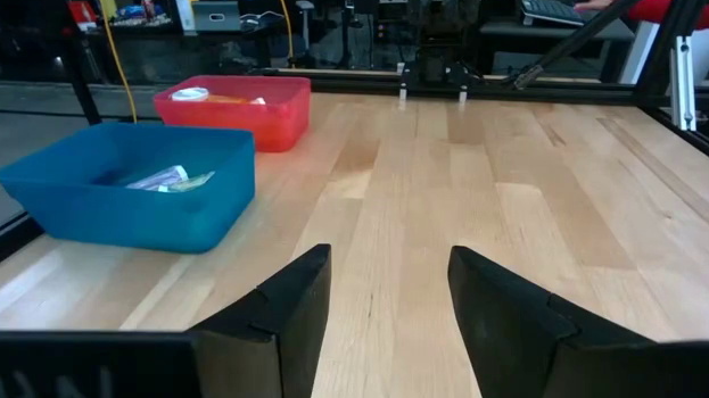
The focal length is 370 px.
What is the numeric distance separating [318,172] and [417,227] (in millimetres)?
153

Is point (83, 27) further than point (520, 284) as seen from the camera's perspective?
Yes

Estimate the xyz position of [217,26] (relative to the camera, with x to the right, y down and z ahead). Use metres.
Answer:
(-0.756, -0.954, 2.038)

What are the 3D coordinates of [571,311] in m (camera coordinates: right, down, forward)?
(0.040, 0.021, 0.067)

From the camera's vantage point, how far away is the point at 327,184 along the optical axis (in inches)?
16.49

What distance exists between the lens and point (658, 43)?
0.59m

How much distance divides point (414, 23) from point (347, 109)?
18.6 cm

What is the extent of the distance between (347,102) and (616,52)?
0.82 m

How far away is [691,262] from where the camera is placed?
0.30 meters

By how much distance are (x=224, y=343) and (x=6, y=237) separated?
399 millimetres

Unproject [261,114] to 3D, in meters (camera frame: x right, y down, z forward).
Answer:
(-0.116, -0.106, 0.461)

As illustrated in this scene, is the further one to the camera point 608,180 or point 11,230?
point 608,180

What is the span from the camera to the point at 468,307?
91 millimetres

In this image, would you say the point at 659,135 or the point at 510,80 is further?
the point at 510,80

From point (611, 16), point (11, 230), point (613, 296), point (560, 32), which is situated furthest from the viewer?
point (560, 32)

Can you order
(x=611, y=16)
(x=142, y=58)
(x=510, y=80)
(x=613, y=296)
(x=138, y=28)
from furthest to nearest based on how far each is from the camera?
(x=142, y=58), (x=138, y=28), (x=510, y=80), (x=611, y=16), (x=613, y=296)

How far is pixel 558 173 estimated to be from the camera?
43.3 centimetres

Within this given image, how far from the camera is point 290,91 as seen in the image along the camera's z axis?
542 millimetres

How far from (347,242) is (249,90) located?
33.6cm

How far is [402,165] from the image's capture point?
0.45 m

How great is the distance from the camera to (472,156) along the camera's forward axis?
473 millimetres

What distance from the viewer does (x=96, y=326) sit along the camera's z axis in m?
0.25

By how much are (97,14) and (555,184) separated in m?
2.85
